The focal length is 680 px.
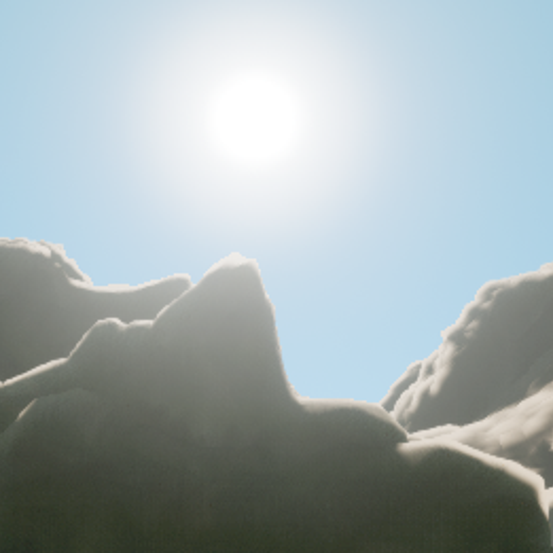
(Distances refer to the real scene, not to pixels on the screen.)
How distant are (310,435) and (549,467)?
6544 centimetres

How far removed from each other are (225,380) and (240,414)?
0.59 meters

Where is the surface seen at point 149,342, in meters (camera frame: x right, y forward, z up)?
(-2.36, 12.00, -1.22)

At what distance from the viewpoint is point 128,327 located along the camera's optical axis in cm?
1301

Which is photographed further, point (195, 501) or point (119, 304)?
point (119, 304)

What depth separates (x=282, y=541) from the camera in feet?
30.4

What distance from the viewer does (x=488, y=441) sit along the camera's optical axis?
78.4 metres

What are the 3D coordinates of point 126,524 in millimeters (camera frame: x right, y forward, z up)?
(-2157, 9233, -3509)

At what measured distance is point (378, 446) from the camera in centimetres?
1006

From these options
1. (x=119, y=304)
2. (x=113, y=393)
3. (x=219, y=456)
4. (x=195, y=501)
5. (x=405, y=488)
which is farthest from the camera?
(x=119, y=304)

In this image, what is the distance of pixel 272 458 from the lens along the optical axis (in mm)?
10612

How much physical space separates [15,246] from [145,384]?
129ft

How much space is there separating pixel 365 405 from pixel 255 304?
2.29 metres

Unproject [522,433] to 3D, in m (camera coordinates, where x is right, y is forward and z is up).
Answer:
(24.30, 75.91, -16.46)

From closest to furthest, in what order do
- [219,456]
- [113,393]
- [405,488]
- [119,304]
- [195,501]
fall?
[405,488]
[195,501]
[219,456]
[113,393]
[119,304]

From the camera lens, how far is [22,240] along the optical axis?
1955 inches

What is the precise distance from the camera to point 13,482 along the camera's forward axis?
9995 millimetres

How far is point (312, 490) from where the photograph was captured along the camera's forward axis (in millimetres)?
9454

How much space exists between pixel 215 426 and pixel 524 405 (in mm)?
75927

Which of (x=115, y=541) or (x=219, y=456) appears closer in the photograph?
(x=115, y=541)

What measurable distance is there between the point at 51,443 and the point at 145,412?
1.60 meters

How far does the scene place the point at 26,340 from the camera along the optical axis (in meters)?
43.3
